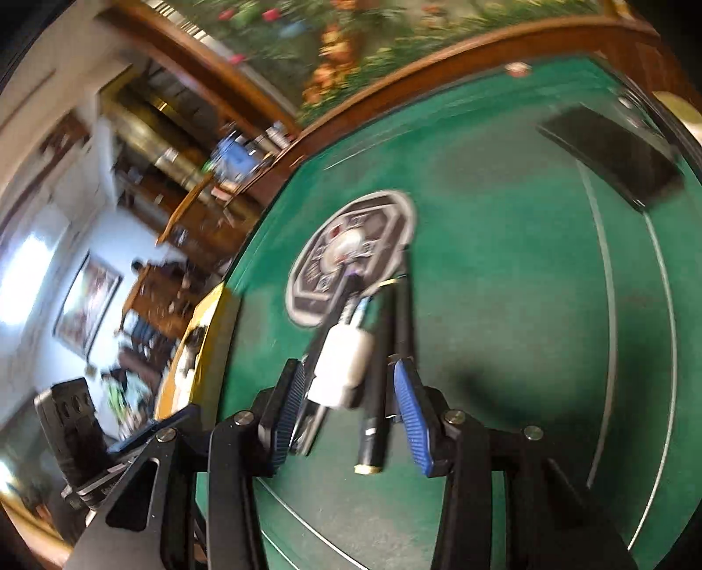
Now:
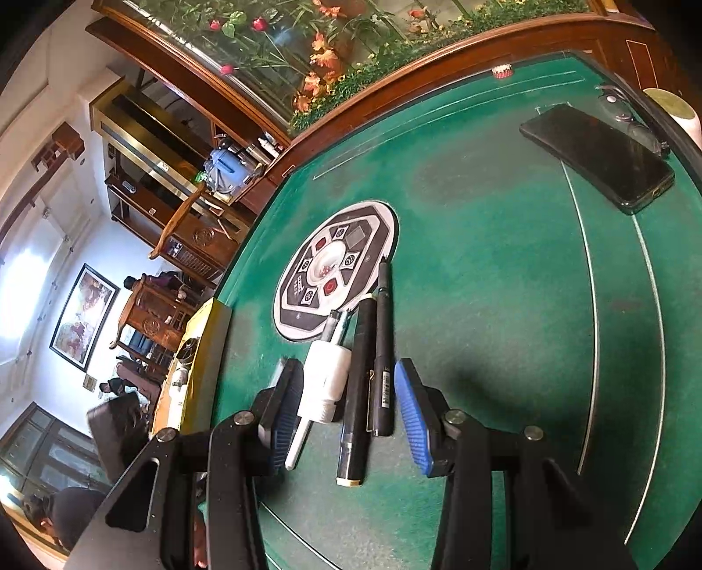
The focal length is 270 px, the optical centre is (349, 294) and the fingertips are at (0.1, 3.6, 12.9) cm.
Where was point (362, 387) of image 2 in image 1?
[381, 373]
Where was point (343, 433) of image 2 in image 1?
[362, 419]
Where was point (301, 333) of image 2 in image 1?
[316, 319]
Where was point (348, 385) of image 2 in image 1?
[368, 370]
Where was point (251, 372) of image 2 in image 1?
[262, 358]
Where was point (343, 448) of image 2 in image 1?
[362, 434]
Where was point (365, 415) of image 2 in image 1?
[384, 401]
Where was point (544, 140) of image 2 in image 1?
[560, 138]
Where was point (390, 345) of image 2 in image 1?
[411, 331]
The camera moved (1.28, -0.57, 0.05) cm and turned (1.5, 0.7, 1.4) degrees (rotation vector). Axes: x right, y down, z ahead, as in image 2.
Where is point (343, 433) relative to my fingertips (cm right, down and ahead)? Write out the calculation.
Same point in image 1: (362, 419)
Lens distortion: too large to triangulate
Depth by eye ≈ 16.5 cm
Right of the camera ≈ -0.4 cm
Down from the camera ≈ 9.3 cm
From the fingertips = (right, down, depth) − fingertips = (-0.4, 9.3, 16.5) − (0.1, 3.6, 12.9) = (-0.5, 5.7, 3.6) cm
If I closed now, would that point be between the fingertips? no
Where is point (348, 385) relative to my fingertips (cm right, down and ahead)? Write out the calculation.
Same point in image 1: (368, 370)
Lens distortion: small
With the camera's turn undone = (368, 370) rotated by (-1.5, -0.7, -1.4) degrees = (367, 377)
Parallax in x = 367 − 348 = 19 px
Pixels from centre = 367 − 349 = 18 px
Depth = (focal length × move right − pixels from centre × move ahead) / parallax = (270 × 1.28 − 18 × 0.05) / 19 = (345.6 − 0.9) / 19 = 344.7 / 19 = 18.1 cm
Right of the camera ≈ -0.1 cm
Down from the camera ≈ 6.4 cm
From the fingertips = (right, down, depth) − fingertips = (-0.1, 6.4, 18.1) − (0.1, 3.6, 12.9) = (-0.2, 2.8, 5.2) cm
If I closed now, would that point be between the fingertips? no
